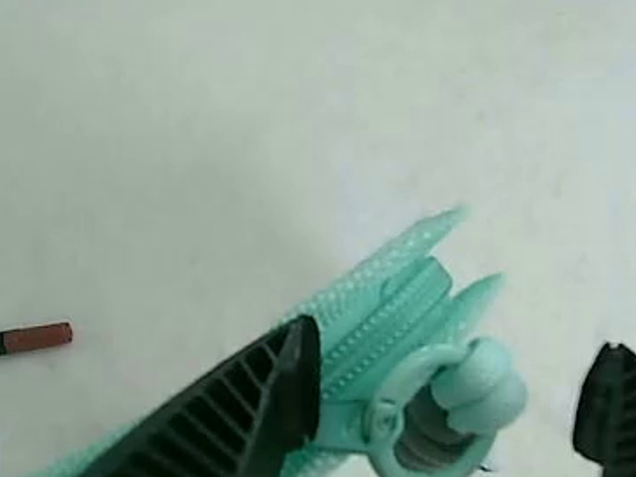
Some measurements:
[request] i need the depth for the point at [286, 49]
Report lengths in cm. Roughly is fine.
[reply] Close to 32 cm.
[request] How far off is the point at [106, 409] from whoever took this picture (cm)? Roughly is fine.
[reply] 31 cm.
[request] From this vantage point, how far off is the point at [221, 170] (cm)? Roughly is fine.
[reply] Roughly 32 cm.
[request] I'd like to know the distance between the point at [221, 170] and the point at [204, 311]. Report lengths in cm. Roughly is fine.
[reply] Estimated: 6 cm.
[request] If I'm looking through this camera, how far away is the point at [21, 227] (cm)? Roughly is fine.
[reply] Close to 32 cm.
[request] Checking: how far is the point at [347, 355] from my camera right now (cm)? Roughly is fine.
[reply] I'd estimate 15 cm.
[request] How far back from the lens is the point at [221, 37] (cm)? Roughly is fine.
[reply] It's 33 cm away.
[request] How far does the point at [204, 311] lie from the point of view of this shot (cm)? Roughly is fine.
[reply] It's 31 cm away.
